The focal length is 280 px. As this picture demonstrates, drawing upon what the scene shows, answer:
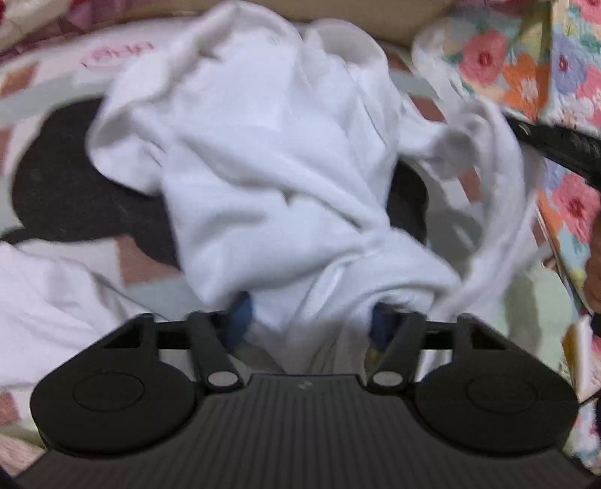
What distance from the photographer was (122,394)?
1.82 inches

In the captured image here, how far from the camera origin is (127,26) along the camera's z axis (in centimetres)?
27.2

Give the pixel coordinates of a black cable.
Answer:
(590, 398)

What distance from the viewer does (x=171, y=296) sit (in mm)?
191

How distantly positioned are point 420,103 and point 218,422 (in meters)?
0.536

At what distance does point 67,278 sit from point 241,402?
20.5cm

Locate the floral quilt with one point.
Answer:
[525, 75]

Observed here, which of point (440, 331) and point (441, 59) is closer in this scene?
point (440, 331)

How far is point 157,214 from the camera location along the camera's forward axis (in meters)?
0.211

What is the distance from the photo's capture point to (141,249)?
0.196 metres

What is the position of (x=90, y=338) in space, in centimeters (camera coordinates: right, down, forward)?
(-16.0, 7.9, 15.5)

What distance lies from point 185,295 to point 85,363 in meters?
0.148

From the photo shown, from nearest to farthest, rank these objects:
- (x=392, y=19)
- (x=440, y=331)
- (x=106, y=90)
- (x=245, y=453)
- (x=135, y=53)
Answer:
(x=245, y=453)
(x=440, y=331)
(x=106, y=90)
(x=135, y=53)
(x=392, y=19)

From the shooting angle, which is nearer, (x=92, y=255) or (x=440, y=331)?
(x=440, y=331)

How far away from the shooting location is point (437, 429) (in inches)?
1.59

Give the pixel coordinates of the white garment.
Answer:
(270, 158)

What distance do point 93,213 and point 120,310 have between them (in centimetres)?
8.8

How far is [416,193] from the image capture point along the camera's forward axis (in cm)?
31.7

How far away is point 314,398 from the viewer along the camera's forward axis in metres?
0.054

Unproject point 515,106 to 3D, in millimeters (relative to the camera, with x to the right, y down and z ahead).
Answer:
(542, -321, 513)
